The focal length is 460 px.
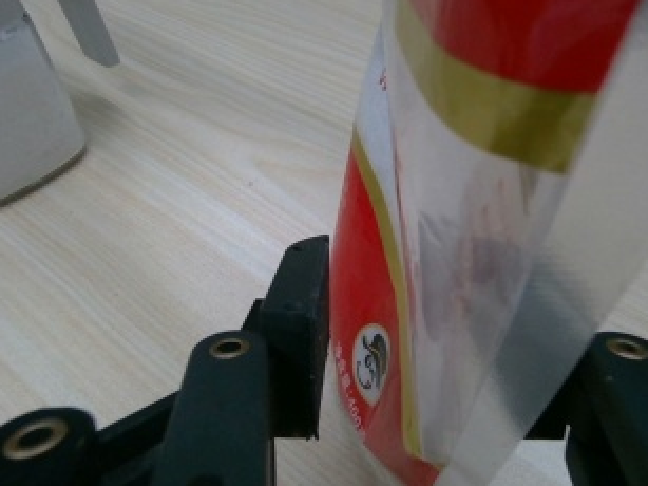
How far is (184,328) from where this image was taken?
7.04 inches

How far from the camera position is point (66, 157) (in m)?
0.230

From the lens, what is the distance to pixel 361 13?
0.359 meters

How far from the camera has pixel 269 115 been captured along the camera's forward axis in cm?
26.9

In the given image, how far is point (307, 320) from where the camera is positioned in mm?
72

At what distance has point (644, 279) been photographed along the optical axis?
0.194 metres

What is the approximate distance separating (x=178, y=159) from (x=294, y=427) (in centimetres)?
19.4

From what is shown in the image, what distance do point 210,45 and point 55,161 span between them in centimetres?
14.3

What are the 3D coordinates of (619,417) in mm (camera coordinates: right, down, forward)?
(37, 22, 54)

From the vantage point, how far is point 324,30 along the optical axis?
0.338 m

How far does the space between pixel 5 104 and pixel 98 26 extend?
2.71 inches

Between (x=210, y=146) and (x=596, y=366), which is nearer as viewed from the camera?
(x=596, y=366)

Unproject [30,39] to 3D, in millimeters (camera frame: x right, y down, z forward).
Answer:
(-119, -83, 197)

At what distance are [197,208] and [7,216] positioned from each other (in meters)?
0.082

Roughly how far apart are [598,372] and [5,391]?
181 mm

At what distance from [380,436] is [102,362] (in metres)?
0.115

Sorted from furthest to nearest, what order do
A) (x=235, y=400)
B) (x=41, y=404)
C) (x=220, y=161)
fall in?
(x=220, y=161), (x=41, y=404), (x=235, y=400)

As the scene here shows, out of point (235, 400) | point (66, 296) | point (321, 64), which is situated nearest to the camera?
point (235, 400)

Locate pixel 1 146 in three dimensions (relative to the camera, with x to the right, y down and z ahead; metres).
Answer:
(-0.135, -0.040, 0.204)

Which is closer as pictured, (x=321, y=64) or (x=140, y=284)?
(x=140, y=284)

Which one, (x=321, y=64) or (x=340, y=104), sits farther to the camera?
(x=321, y=64)

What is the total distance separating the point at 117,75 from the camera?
29.3 centimetres

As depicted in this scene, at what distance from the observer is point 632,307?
185 millimetres
